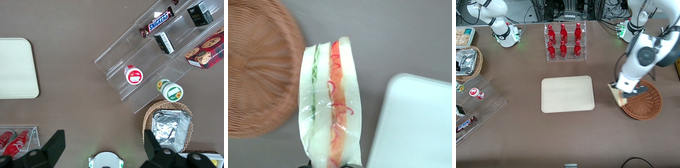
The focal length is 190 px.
Given the sandwich at column 330, row 108 and the basket at column 239, row 70, return the one closer to the camera.
a) the basket
b) the sandwich
b
Please tell me the depth of the spot at column 243, row 57 as seen from the camera.
a) 30.0 inches
b) 15.0 inches
b
What's the range from the camera to the spot at column 344, row 131?
a) 5.0 inches
b) 3.2 inches
a
Depth reading at the spot at column 394, row 75?
a) 15.2 inches
b) 7.9 inches
a
Estimate the camera's range to the spot at column 398, row 164.
a) 16.3 inches
b) 23.4 inches
c) 11.4 inches
a
How far off is the spot at column 327, row 80 from whoever took this picture?
a) 3.0 inches
b) 5.8 inches
b
